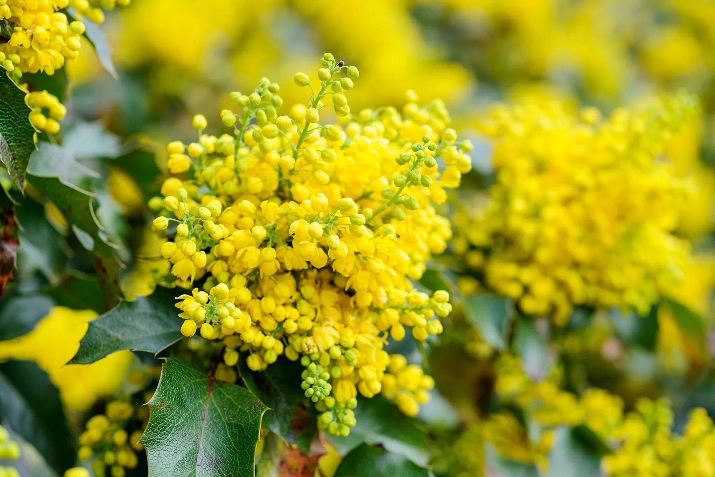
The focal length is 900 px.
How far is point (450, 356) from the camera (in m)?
0.319
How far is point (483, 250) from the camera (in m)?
0.312
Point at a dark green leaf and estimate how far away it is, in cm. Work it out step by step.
Pixel: (87, 224)
Edge pixels: (53, 176), (118, 295)
Span in the image = √((118 - 53)² + (295 - 176)²) = 136 px
Actual span ≈ 3.6 cm
Distance = focal length × actual span / span in the image = 900 × 3.6 / 136 = 23.8 cm
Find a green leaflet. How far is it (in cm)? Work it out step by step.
Pixel: (133, 327)
Edge pixels: (70, 362), (176, 309)
Span in the image = √((176 - 70)² + (362 - 309)²) = 119 px
Actual span ≈ 2.9 cm
Distance = focal length × actual span / span in the image = 900 × 2.9 / 119 = 21.9 cm
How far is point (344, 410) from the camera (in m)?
0.223
